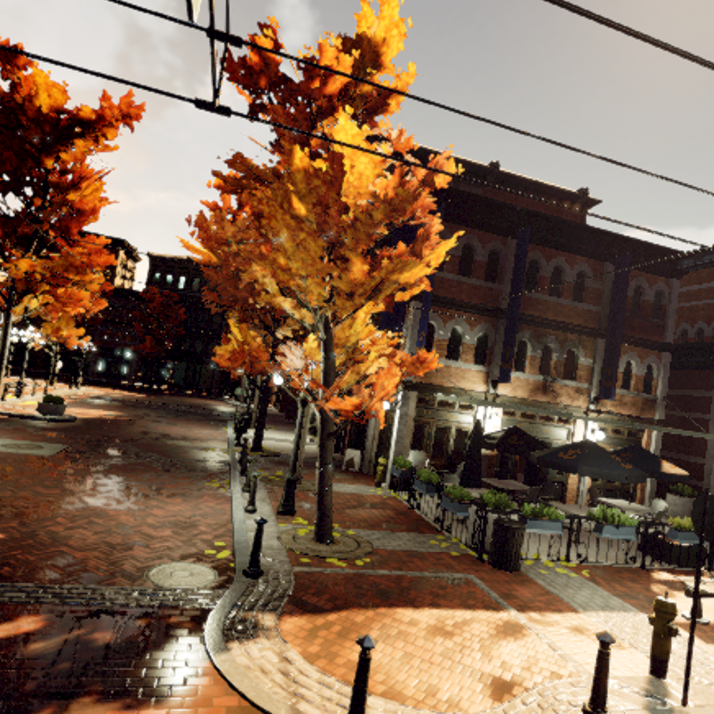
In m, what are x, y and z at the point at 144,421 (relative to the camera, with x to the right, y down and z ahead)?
(-10.29, 3.18, 26.34)

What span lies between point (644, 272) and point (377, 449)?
11.9 m

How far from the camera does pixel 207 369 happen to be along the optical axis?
5694 cm

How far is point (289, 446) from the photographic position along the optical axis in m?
23.5

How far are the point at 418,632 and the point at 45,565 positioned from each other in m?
5.43

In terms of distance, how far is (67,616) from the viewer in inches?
253

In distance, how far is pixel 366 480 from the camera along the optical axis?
57.9ft

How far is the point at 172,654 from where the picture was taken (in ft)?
19.3

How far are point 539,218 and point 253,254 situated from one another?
11677mm

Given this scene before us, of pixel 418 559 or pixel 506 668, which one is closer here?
pixel 506 668

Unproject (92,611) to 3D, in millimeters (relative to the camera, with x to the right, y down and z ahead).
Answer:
(-3218, 3127, 6622)

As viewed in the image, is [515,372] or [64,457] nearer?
[64,457]

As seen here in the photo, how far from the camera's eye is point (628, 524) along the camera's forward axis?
1086cm

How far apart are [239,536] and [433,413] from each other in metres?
8.70

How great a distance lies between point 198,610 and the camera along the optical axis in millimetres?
7006

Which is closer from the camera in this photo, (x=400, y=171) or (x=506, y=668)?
(x=506, y=668)

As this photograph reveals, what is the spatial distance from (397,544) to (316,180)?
23.4ft

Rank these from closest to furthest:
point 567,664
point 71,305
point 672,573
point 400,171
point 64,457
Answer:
point 567,664
point 400,171
point 672,573
point 64,457
point 71,305

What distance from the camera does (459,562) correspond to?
10.1m

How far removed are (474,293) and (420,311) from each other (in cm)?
209

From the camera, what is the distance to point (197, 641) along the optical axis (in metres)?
6.21

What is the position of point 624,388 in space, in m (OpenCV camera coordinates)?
(9.94, 1.18, 18.80)

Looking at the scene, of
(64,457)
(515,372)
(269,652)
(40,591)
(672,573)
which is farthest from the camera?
(515,372)
